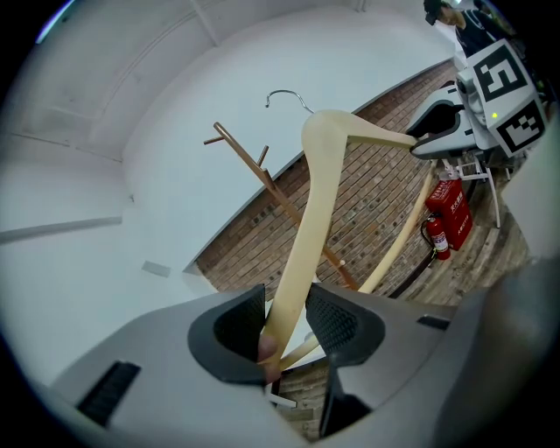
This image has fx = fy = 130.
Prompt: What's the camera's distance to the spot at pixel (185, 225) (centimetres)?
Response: approx. 84.3 cm

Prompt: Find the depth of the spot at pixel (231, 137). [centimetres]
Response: approx. 47.4 cm

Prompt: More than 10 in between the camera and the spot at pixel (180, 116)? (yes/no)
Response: yes

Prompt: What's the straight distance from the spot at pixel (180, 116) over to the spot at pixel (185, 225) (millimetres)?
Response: approx. 908 mm

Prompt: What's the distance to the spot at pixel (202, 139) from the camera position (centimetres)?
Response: approx. 75.6 cm

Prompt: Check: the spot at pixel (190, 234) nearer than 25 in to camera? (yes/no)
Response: no

